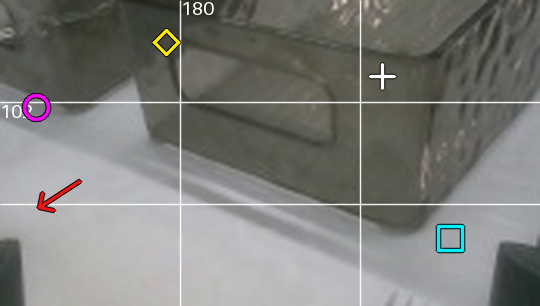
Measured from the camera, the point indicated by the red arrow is 31 cm away.
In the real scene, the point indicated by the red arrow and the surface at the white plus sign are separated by 17 cm, point to point.
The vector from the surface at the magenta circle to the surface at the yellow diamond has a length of 13 cm.
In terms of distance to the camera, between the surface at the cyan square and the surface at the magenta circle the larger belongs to the surface at the magenta circle.
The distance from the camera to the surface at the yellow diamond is 30 cm.
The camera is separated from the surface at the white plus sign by 24 cm.
